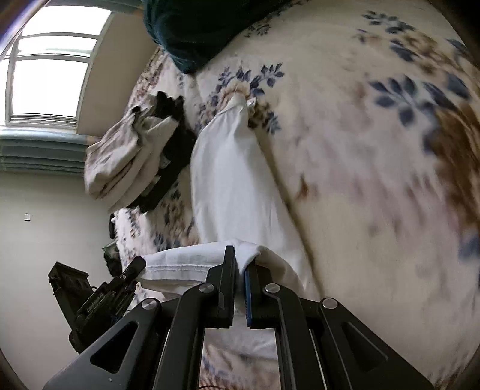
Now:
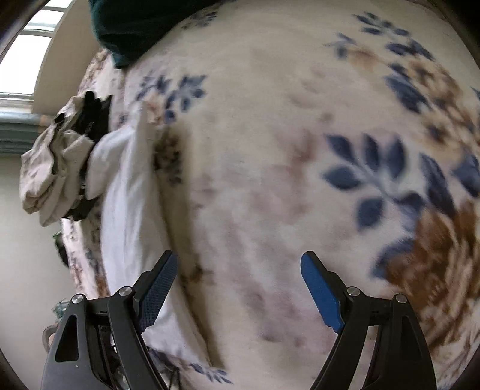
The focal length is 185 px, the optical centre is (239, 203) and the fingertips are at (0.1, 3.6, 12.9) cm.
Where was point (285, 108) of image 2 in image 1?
[341, 73]
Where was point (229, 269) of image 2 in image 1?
[331, 174]
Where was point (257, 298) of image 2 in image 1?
[357, 192]
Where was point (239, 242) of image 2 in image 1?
[335, 152]
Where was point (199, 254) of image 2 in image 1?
[303, 171]
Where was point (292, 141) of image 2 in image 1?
[352, 88]
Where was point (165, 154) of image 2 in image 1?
[259, 116]
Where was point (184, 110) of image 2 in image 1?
[271, 86]
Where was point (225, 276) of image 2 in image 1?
[328, 182]
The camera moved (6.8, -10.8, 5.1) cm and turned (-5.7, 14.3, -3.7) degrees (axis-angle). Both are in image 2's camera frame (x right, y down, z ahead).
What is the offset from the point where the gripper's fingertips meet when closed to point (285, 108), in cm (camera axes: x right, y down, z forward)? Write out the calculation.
Same point in image 1: (341, 73)
Lens distortion: too large to triangulate
Depth: about 13.9 cm
Right of the camera: about 3.9 cm
Down from the camera: about -8.0 cm
Offset = (right, down, depth) - fingertips = (3.9, -8.0, 13.9) - (0.1, 3.6, 12.9) = (3.8, -11.6, 1.0) cm
Between the fingers? no
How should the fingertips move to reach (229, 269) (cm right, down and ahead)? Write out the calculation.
Same point in image 1: (331, 174)
Lens distortion: large, but it mostly cancels out here
With the camera's turn undone = (331, 174) rotated by (5.7, -14.3, 3.7) degrees = (282, 162)
Shift in y = 162 - 269 = -107 px
Pixels from centre = 162 - 203 = -41 px
Depth = (focal length * move down - pixels from centre * move ahead) / shift = (185 * (-10.8) - (-41) * 5.1) / (-107) = (-1998 - (-209.1)) / (-107) = -1788.9 / (-107) = 16.7 cm
Right of the camera: about -0.9 cm
Down from the camera: about 6.3 cm
Offset = (right, down, depth) - fingertips = (-0.9, 6.3, 16.7) - (0.1, 3.6, 12.9) = (-1.0, 2.7, 3.8) cm
Between the fingers? no
